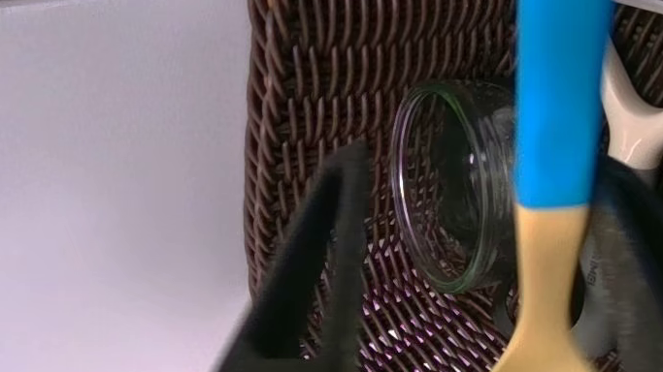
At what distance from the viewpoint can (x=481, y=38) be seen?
244 mm

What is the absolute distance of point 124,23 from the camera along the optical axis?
0.188 metres

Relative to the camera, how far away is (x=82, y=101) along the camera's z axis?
0.195 metres

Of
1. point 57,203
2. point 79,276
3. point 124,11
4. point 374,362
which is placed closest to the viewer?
point 124,11

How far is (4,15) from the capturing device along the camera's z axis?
0.168 meters

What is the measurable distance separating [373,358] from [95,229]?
0.139 meters

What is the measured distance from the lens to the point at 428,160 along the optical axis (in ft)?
0.759

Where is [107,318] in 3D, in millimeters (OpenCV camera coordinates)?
(-86, 52, 260)

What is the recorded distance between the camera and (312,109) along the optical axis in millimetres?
233

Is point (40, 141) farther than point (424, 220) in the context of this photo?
No

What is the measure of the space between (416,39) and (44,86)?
12.3cm

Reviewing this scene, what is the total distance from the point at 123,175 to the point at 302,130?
2.47 inches

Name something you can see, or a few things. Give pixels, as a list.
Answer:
- glass cup (450, 194)
- yellow spoon (552, 223)

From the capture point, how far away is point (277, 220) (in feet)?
0.865

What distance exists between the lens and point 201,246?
26.8cm

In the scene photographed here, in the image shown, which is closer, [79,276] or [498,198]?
[498,198]

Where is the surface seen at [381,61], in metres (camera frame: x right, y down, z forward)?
(0.019, -0.046, 0.232)

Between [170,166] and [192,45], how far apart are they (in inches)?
1.85
